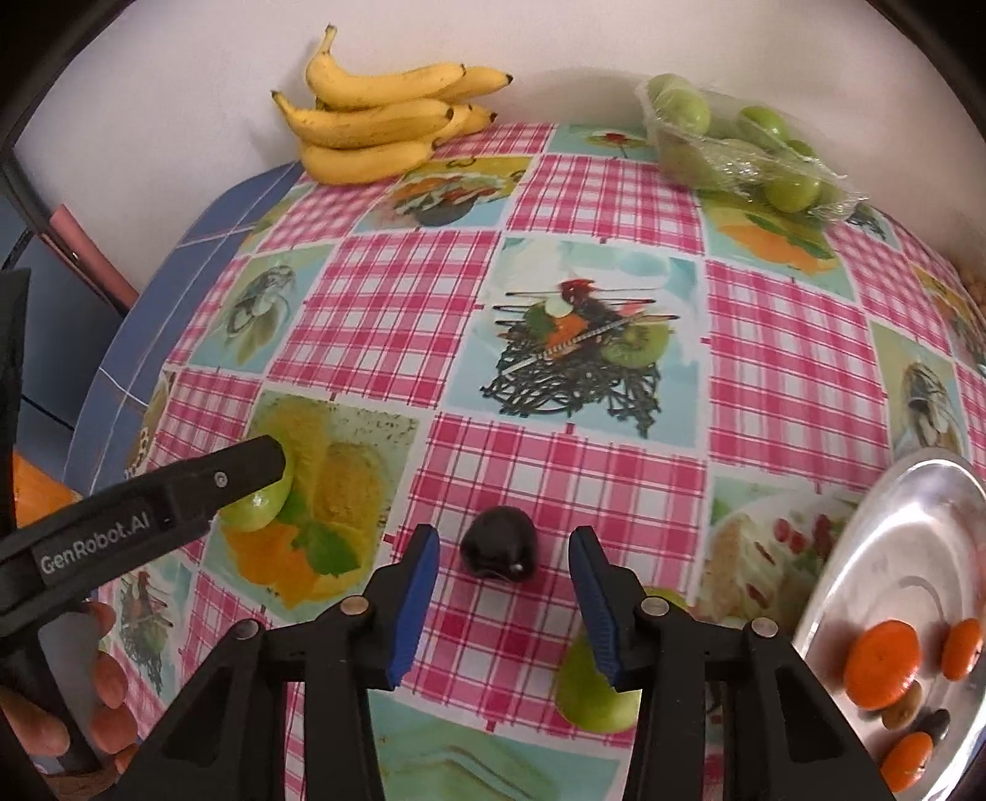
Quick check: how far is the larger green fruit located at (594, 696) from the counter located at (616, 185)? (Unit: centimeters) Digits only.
29.2

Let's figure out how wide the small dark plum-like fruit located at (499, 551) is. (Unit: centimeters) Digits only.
2.8

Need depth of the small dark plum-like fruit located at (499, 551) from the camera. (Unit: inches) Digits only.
4.8

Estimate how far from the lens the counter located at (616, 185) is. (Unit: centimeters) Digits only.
21.9

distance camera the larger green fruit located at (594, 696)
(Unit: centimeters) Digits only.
9.1

